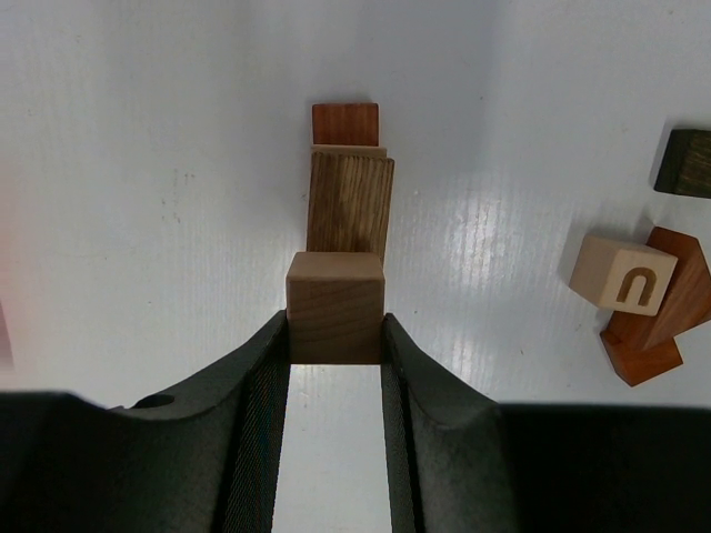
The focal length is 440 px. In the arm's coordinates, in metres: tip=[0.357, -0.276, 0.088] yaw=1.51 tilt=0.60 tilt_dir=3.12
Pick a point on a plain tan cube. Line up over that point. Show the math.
Plain tan cube: pixel (334, 288)
Going straight down, the gripper lands at: (336, 320)
Offset right in the image: about 0.000 m
Offset up in the image: about 0.016 m
Image right, in the arm's axes = (cos(yaw), sin(yaw)) = (cos(1.51), sin(1.51)) = (0.061, 0.998)
Image up, in the arm's axes = (-sin(yaw), cos(yaw)) = (-0.998, 0.061)
Move = offset right * image right + offset up * image up = 0.000 * (0.061, 0.998) + 0.016 * (-0.998, 0.061) = (-0.016, 0.001) m
Goal = tip + move = (0.357, -0.276) + (-0.016, 0.001) = (0.341, -0.275) m
Distance to move = sqrt((-0.016)^2 + 0.001^2) = 0.016 m
Already lined up (within 0.02 m)? 0.016 < 0.02, so yes
